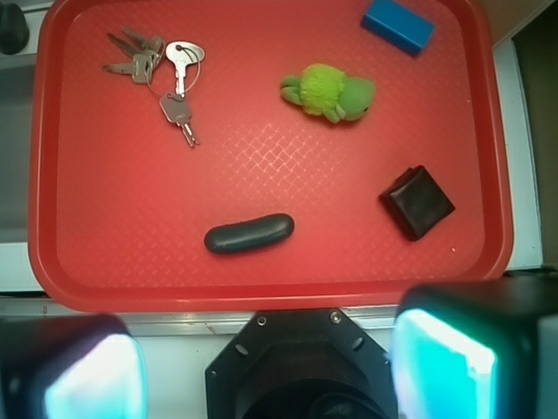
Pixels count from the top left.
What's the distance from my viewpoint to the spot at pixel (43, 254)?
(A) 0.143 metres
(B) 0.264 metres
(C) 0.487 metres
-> B
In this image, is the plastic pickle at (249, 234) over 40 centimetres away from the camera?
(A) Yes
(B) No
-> B
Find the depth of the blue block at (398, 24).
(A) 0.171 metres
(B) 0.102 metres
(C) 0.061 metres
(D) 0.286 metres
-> D
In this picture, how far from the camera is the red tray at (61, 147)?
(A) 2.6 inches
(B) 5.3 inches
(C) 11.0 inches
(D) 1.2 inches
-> C
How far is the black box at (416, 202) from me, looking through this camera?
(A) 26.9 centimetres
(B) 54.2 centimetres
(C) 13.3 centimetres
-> A
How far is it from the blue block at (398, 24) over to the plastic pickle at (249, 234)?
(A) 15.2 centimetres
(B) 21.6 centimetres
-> B
